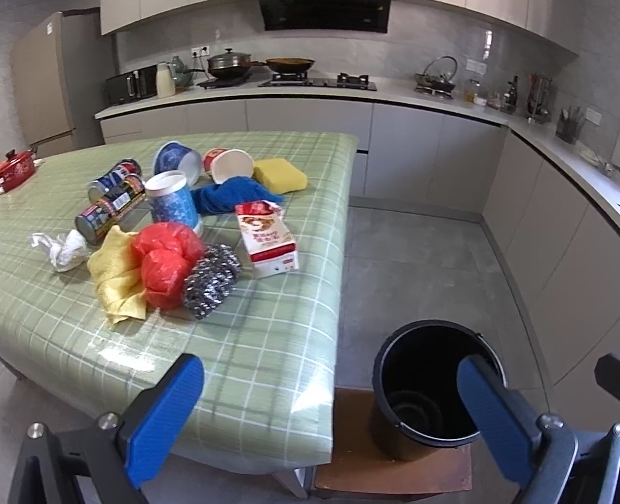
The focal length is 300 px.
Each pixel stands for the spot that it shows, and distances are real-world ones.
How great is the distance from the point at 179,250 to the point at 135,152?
0.562 m

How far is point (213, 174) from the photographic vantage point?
1.458 feet

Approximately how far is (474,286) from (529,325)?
38.8cm

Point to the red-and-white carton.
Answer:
(267, 238)

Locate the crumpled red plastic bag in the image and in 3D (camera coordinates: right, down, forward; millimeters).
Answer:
(166, 262), at (-143, 9, 277)

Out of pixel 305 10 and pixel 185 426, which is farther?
pixel 305 10

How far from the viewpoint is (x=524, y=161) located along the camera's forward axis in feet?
4.200

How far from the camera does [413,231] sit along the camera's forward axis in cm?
183.0

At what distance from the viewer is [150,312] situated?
0.915 feet

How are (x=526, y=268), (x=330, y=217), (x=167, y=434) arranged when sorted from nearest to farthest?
(x=167, y=434) < (x=330, y=217) < (x=526, y=268)

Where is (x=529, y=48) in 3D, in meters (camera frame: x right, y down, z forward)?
(1.586, -1.570, 1.401)

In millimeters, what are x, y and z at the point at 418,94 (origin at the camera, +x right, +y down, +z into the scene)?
(672, -1016, 1639)

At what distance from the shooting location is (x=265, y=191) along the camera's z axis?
0.422 metres

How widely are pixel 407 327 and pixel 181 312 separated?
378mm

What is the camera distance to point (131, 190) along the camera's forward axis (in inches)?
16.51

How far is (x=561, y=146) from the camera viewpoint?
3.755 feet

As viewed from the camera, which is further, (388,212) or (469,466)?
(388,212)

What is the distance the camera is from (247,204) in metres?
0.375

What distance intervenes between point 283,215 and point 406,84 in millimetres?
2020

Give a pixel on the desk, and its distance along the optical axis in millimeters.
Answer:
(248, 359), 241 millimeters
